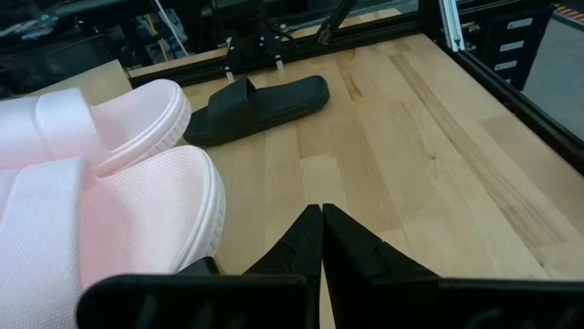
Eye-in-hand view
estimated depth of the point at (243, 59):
61.4cm
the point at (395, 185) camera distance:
33.3cm
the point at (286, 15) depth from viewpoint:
81.6cm
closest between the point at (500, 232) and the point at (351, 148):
the point at (500, 232)
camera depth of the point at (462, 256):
26.0cm
